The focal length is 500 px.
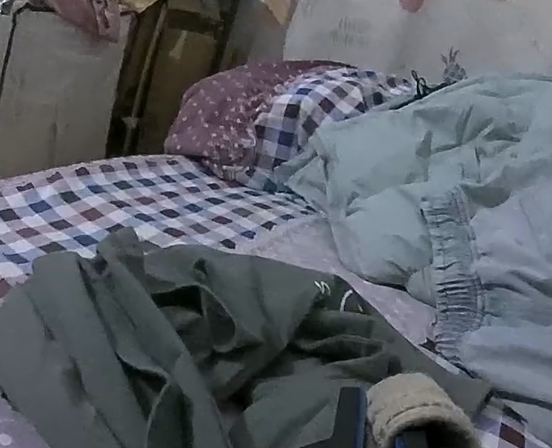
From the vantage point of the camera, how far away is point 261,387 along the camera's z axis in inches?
12.10

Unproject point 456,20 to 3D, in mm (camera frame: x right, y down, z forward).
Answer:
(459, -563, 1205)

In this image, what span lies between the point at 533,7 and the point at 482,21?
146 millimetres

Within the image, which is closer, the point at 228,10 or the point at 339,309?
the point at 339,309

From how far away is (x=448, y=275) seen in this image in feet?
1.560

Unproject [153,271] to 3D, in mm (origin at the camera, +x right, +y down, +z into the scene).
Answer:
(-84, 31, 332)

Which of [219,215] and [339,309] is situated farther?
[219,215]

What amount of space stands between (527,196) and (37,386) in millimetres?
539

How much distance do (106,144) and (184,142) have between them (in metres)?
0.456

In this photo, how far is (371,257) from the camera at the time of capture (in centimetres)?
59.2

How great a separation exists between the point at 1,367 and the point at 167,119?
3.853ft

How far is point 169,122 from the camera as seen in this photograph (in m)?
1.338

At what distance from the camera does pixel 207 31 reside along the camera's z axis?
1.324 meters

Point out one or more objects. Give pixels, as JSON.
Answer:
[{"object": "grey-green garment", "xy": [189, 330]}]

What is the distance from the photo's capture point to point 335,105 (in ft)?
2.792

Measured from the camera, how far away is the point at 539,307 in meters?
0.406

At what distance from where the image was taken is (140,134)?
4.425 feet
